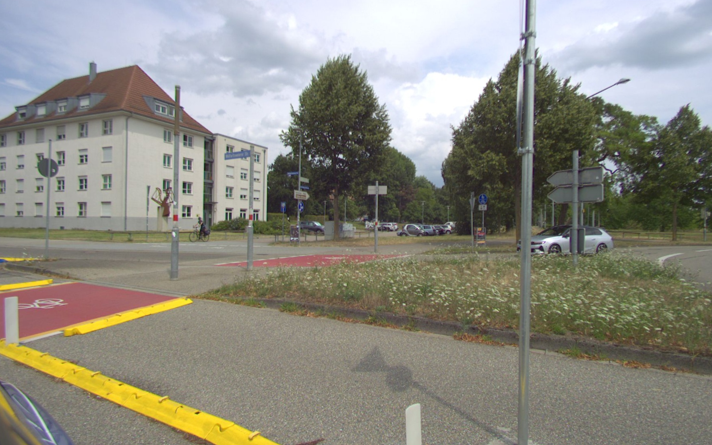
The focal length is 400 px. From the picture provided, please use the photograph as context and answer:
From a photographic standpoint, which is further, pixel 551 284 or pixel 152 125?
pixel 152 125

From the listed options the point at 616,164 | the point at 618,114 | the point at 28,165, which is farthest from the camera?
the point at 28,165

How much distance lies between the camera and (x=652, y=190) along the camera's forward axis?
34747 mm

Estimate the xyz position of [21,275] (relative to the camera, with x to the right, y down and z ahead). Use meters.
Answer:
(-8.23, 1.26, 9.89)

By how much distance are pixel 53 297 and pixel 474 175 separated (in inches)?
860

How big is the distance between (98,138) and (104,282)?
39.4 meters

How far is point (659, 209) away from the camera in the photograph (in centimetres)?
7298

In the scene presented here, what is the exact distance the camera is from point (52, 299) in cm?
691

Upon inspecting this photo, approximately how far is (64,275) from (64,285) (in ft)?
5.43

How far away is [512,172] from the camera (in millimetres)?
26990

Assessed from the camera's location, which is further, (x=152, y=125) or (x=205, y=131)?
(x=205, y=131)

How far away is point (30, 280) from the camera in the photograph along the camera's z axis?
872 centimetres

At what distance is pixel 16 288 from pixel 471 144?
22168 millimetres

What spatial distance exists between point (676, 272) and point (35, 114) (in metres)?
60.0

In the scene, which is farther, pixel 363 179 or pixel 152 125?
pixel 152 125

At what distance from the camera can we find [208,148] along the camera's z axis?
167 ft

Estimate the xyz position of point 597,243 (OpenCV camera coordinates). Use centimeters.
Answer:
(827, 68, 1375)

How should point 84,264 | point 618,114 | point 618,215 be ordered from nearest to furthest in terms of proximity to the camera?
point 84,264 < point 618,114 < point 618,215

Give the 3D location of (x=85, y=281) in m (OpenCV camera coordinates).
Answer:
(-6.03, 1.27, 8.97)

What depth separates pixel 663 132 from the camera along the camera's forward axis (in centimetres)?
3339

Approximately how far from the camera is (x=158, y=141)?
43179 millimetres

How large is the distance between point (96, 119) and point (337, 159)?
98.0ft

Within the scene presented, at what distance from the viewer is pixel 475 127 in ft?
85.9
